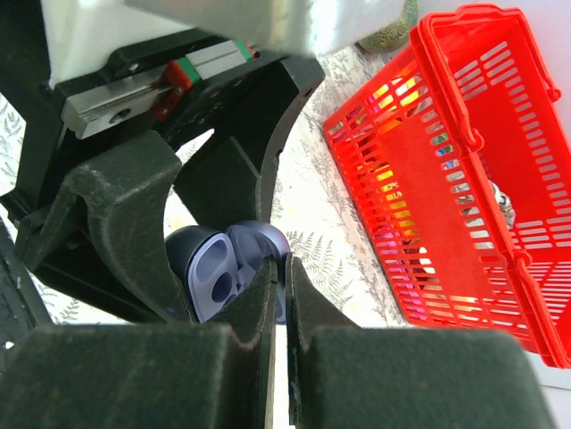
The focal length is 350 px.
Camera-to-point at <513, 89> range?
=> approximately 589 mm
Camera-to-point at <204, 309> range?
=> approximately 142 mm
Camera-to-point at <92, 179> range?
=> approximately 73 mm
